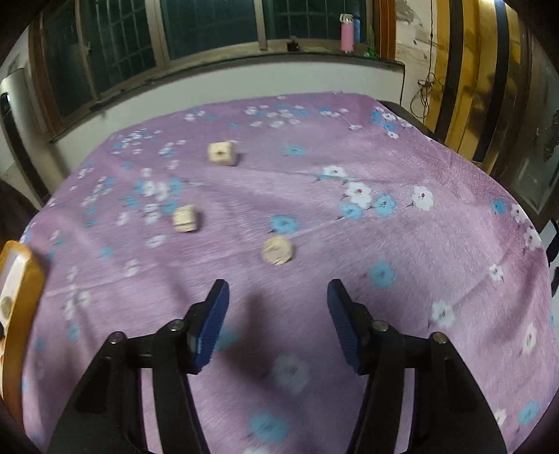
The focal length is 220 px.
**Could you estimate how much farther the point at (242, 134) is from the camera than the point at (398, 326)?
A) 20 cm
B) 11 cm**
A

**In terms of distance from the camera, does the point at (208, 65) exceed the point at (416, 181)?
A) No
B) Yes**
B

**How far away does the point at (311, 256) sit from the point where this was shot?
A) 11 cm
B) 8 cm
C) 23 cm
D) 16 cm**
D

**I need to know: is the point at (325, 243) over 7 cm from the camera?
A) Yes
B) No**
A

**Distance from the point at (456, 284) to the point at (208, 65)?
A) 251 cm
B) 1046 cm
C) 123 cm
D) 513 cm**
C

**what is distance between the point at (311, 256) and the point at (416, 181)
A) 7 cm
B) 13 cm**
B

